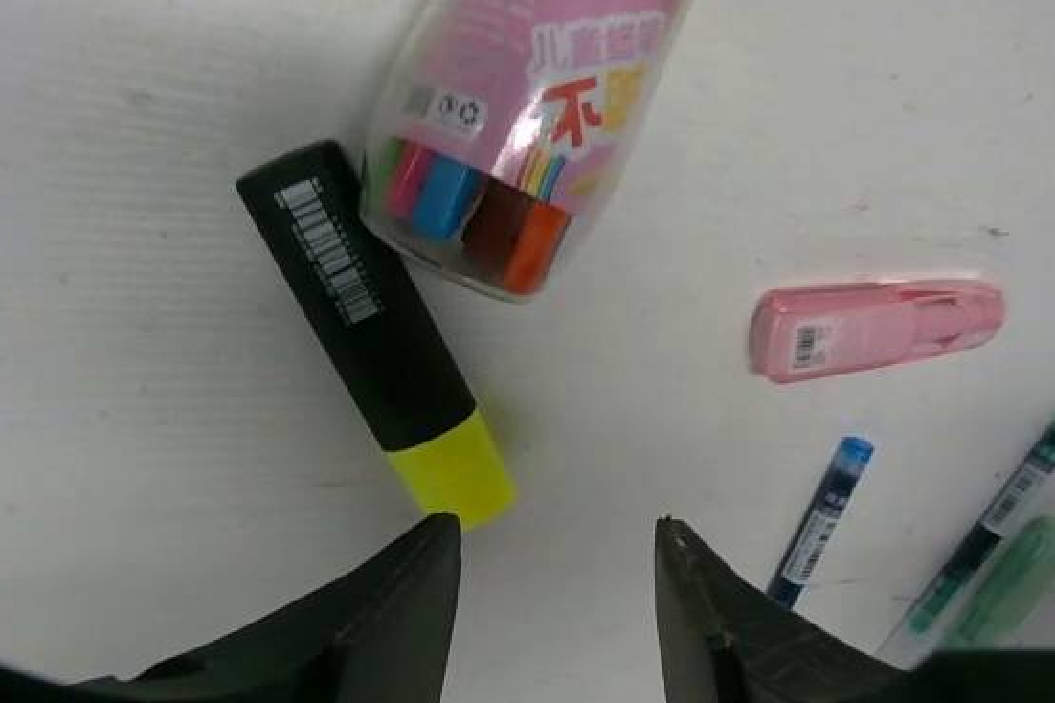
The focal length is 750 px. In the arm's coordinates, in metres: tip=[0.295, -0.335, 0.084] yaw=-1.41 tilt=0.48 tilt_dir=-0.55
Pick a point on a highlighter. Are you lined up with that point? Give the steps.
Highlighter: at (351, 282)
Going straight down, the gripper lands at: (480, 383)
Error right in the image ≈ -0.030 m
Error up in the image ≈ 0.035 m
Image right, in the arm's axes = (cos(yaw), sin(yaw)) = (cos(-1.41), sin(-1.41)) = (0.160, -0.987)
Image up, in the arm's axes = (-sin(yaw), cos(yaw)) = (0.987, 0.160)
Move = error right × image right + error up × image up = -0.030 × (0.160, -0.987) + 0.035 × (0.987, 0.160) = (0.030, 0.035) m
Target = tip + move = (0.295, -0.335) + (0.030, 0.035) = (0.325, -0.300) m
Distance to move = √(0.030² + 0.035²) = 0.046 m
Lined up (within 0.02 m)? 0.046 ≥ 0.02, so no
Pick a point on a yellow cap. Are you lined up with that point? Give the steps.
Yellow cap: at (452, 474)
Going straight down, the gripper lands at: (480, 383)
Error right in the image ≈ -0.012 m
Error up in the image ≈ -0.017 m
Image right, in the arm's axes = (cos(yaw), sin(yaw)) = (cos(-1.41), sin(-1.41)) = (0.160, -0.987)
Image up, in the arm's axes = (-sin(yaw), cos(yaw)) = (0.987, 0.160)
Move = error right × image right + error up × image up = -0.012 × (0.160, -0.987) + (-0.017) × (0.987, 0.160) = (-0.019, 0.009) m
Target = tip + move = (0.295, -0.335) + (-0.019, 0.009) = (0.276, -0.326) m
Distance to move = √((-0.019)² + 0.009²) = 0.021 m
Lined up (within 0.02 m)? 0.021 ≥ 0.02, so no
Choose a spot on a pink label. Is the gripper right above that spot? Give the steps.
Pink label: at (533, 75)
Going straight down, the gripper lands at: (480, 383)
Error right in the image ≈ 0.006 m
Error up in the image ≈ 0.080 m
Image right, in the arm's axes = (cos(yaw), sin(yaw)) = (cos(-1.41), sin(-1.41)) = (0.160, -0.987)
Image up, in the arm's axes = (-sin(yaw), cos(yaw)) = (0.987, 0.160)
Move = error right × image right + error up × image up = 0.006 × (0.160, -0.987) + 0.080 × (0.987, 0.160) = (0.080, 0.007) m
Target = tip + move = (0.295, -0.335) + (0.080, 0.007) = (0.375, -0.328) m
Distance to move = √(0.080² + 0.007²) = 0.080 m
Lined up (within 0.02 m)? 0.080 ≥ 0.02, so no
